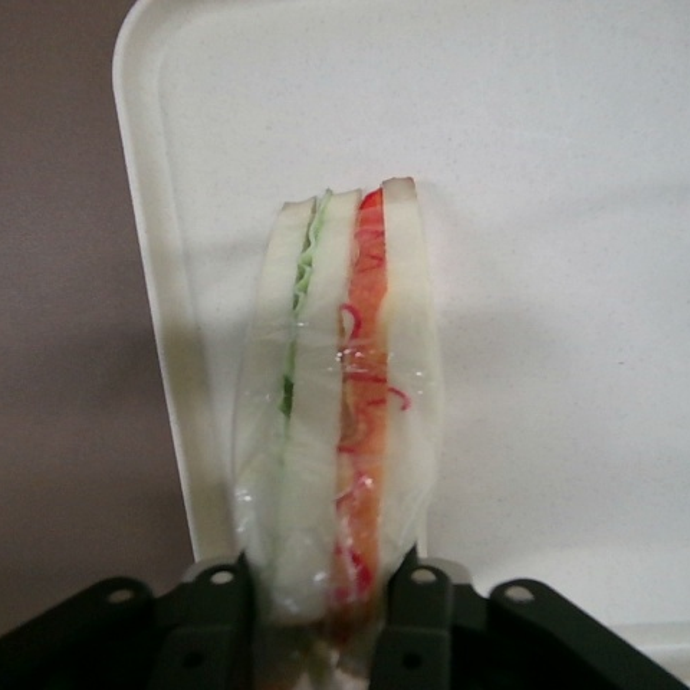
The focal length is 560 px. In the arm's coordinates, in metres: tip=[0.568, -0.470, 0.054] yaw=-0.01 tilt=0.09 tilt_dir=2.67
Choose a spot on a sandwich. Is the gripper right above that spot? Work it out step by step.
Sandwich: pixel (337, 417)
Where the gripper would land: (339, 530)
Error right in the image ≈ 0.005 m
Error up in the image ≈ 0.041 m
Image right, in the arm's axes = (cos(yaw), sin(yaw)) = (cos(-0.01), sin(-0.01)) = (1.000, -0.010)
Image up, in the arm's axes = (-sin(yaw), cos(yaw)) = (0.010, 1.000)
Move = error right × image right + error up × image up = 0.005 × (1.000, -0.010) + 0.041 × (0.010, 1.000) = (0.005, 0.041) m
New position = tip + move = (0.568, -0.470) + (0.005, 0.041) = (0.573, -0.429) m
Length of the move = √(0.005² + 0.041²) = 0.041 m
Lined up (within 0.02 m)? 0.041 ≥ 0.02, so no
